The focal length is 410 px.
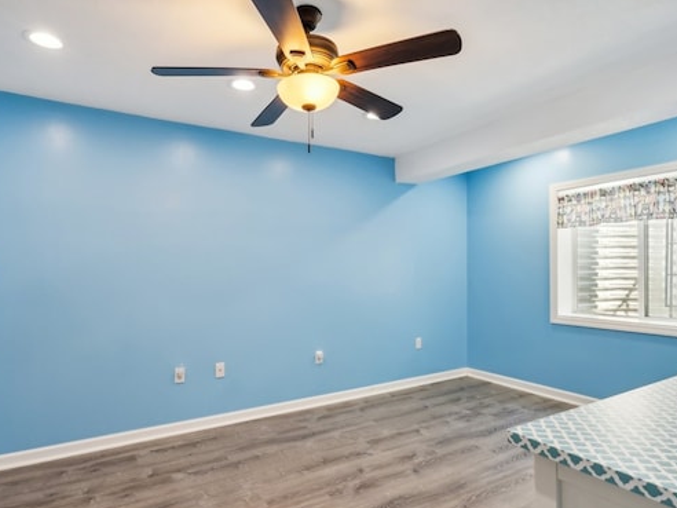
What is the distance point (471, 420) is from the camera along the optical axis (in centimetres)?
350

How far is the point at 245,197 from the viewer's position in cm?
368

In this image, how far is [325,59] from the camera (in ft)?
6.44

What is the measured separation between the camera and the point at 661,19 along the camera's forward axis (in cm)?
209

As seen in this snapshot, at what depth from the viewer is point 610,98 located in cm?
268

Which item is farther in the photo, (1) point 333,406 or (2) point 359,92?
(1) point 333,406

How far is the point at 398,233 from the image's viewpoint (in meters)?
4.59

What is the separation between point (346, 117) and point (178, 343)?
90.4 inches

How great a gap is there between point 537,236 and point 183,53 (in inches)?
146

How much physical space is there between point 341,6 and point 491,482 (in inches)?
110

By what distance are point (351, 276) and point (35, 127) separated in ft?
9.42

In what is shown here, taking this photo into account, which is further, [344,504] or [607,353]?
[607,353]

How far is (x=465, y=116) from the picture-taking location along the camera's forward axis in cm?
332

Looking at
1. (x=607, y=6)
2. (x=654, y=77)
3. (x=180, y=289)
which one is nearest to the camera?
(x=607, y=6)

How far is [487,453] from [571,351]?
5.56 ft

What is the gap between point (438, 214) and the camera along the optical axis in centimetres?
490

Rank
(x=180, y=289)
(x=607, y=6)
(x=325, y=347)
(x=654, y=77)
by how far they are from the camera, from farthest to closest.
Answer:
(x=325, y=347) → (x=180, y=289) → (x=654, y=77) → (x=607, y=6)

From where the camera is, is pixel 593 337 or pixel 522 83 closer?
pixel 522 83

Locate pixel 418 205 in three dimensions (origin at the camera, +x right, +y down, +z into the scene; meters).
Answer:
(0.93, -0.55, 4.76)

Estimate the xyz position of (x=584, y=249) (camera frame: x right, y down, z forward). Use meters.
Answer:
(2.50, -0.04, 4.17)

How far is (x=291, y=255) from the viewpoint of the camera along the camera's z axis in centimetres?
388

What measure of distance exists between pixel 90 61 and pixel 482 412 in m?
4.01

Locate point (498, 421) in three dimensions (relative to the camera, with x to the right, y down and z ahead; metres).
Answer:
(1.38, 1.45, 3.46)
